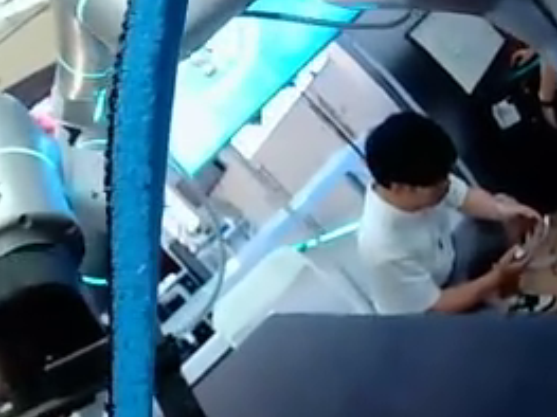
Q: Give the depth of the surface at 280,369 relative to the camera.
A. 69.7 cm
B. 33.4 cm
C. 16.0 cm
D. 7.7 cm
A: A
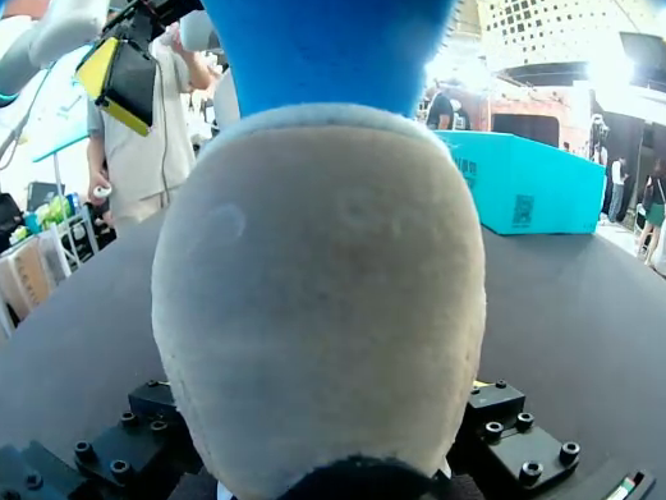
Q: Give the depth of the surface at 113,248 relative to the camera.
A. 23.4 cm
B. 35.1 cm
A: B
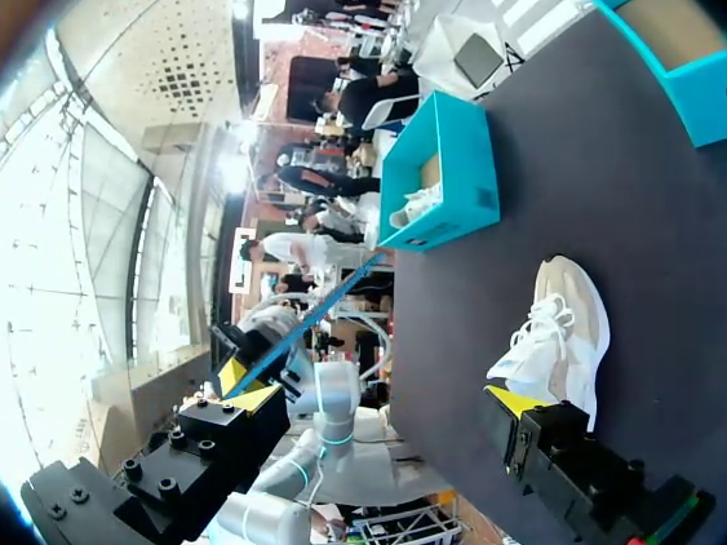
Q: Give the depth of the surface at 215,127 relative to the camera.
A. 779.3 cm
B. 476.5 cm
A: B
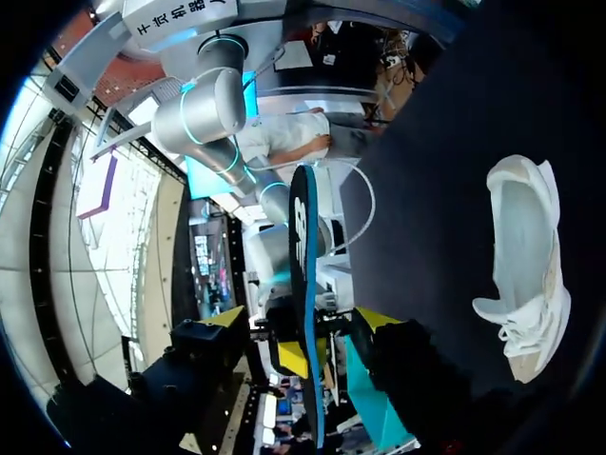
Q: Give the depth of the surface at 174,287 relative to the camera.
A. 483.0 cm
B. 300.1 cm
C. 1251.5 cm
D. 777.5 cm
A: A
